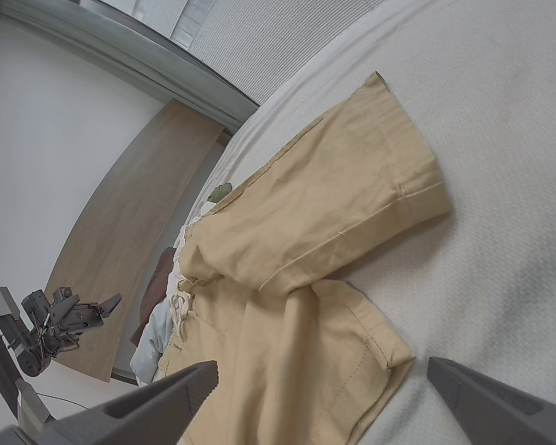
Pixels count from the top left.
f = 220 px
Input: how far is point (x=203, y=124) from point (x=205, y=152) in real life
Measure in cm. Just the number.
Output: 20.7
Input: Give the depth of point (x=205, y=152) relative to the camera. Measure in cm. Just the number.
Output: 133.1
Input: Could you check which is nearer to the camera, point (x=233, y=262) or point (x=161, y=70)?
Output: point (x=233, y=262)
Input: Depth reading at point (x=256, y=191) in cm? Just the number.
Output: 35.1
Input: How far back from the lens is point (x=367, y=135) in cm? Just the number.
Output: 19.0
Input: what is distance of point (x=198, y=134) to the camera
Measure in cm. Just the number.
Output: 133.8
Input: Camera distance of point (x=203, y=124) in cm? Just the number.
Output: 138.0
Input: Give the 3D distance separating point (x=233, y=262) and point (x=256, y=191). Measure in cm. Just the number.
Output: 17.1
